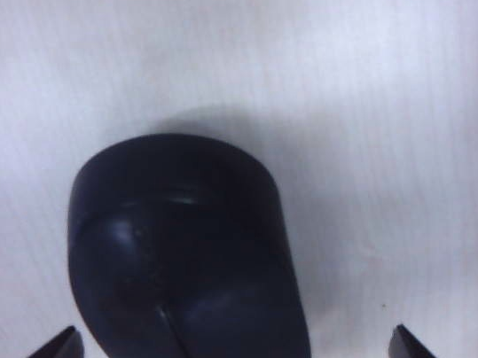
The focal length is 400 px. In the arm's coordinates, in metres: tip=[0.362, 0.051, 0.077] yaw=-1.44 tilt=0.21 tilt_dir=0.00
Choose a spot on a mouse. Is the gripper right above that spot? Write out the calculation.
Mouse: pixel (184, 261)
Going straight down, the gripper lands at: (238, 307)
Offset right in the image ≈ -0.013 m
Offset up in the image ≈ 0.014 m
Image right, in the arm's axes = (cos(yaw), sin(yaw)) = (cos(-1.44), sin(-1.44)) = (0.130, -0.991)
Image up, in the arm's axes = (-sin(yaw), cos(yaw)) = (0.991, 0.130)
Move = offset right × image right + offset up × image up = -0.013 × (0.130, -0.991) + 0.014 × (0.991, 0.130) = (0.012, 0.015) m
Target = tip + move = (0.362, 0.051) + (0.012, 0.015) = (0.374, 0.066) m
Distance to move = √(0.012² + 0.015²) = 0.019 m
Lined up (within 0.02 m)? 0.019 < 0.02, so yes
